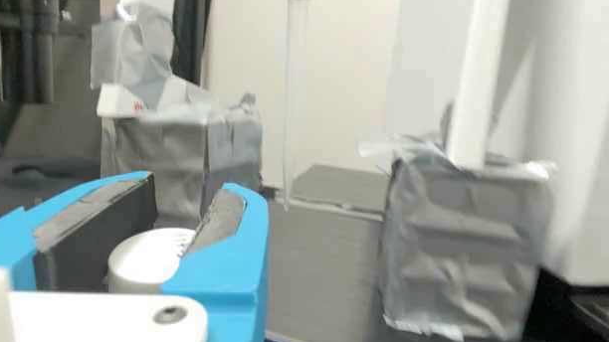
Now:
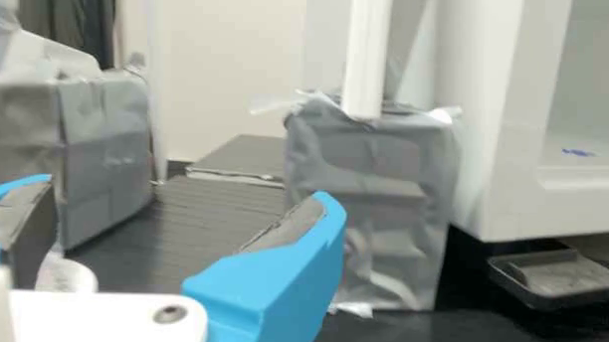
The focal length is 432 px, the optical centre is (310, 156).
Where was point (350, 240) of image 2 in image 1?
[447, 270]
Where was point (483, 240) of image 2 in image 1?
[570, 282]
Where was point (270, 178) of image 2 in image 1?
[350, 208]
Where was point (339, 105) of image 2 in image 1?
[446, 155]
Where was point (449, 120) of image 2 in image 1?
[545, 175]
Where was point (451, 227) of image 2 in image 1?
[541, 268]
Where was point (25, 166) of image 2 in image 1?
[173, 186]
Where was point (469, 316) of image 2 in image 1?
out of view
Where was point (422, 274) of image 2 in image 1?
[510, 308]
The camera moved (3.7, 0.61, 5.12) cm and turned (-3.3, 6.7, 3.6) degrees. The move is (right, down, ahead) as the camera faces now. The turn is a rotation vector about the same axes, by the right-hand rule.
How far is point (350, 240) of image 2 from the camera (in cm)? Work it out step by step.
Same point in image 1: (447, 270)
Lens distortion: small
Corrected for the turn = (447, 270) rotated by (3.3, -6.7, -3.6) degrees = (398, 234)
Disparity in x = 398 − 350 = 48 px
Pixels from centre = 398 − 310 = 88 px
Depth = (focal length × move right − pixels from centre × move ahead) ÷ disparity = (432 × 3.7 − 88 × 5.12) ÷ 48 = (1598.4 − 450.56) ÷ 48 = 1147.84 ÷ 48 = 23.9 cm
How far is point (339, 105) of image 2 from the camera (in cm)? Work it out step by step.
Same point in image 1: (446, 155)
Lens distortion: small
Corrected for the turn = (446, 155) rotated by (3.3, -6.7, -3.6) degrees = (391, 124)
Disparity in x = 391 − 339 = 52 px
Pixels from centre = 391 − 310 = 81 px
Depth = (focal length × move right − pixels from centre × move ahead) ÷ disparity = (432 × 3.7 − 81 × 5.12) ÷ 52 = (1598.4 − 414.72) ÷ 52 = 1183.68 ÷ 52 = 22.8 cm
